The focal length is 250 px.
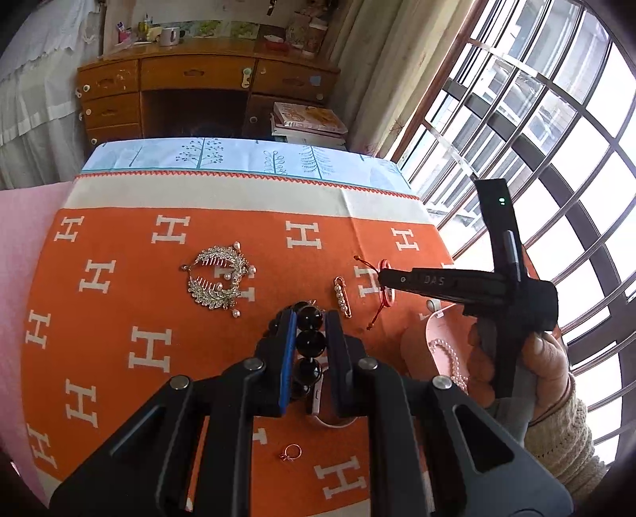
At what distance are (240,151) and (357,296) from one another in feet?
1.033

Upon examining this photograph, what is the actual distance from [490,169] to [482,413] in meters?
0.713

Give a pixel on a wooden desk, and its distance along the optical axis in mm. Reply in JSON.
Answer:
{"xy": [206, 92], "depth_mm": 812}

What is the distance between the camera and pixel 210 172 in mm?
344

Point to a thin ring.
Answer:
(291, 451)

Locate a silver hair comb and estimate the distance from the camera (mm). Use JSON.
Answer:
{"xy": [218, 280], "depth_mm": 253}

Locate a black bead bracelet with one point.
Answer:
[309, 344]

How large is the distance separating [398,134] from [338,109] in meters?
0.418

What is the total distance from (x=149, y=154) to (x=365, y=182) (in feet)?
1.331

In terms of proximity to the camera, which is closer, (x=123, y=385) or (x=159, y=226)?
(x=123, y=385)

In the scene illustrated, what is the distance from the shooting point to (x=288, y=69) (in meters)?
0.785

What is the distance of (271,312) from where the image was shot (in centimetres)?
25.1

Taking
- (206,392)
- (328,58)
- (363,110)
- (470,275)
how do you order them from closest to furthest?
(206,392), (470,275), (363,110), (328,58)

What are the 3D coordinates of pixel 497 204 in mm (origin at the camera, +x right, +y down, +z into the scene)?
(139, -33, 141)

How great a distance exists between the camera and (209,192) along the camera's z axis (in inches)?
12.63

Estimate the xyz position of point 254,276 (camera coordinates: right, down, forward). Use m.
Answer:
(-0.064, 0.031, 0.270)

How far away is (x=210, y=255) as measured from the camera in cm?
25.6

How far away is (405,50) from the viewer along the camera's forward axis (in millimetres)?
459

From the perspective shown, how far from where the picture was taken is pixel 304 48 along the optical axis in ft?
2.894

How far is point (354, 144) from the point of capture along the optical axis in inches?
29.63

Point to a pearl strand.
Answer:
(454, 363)
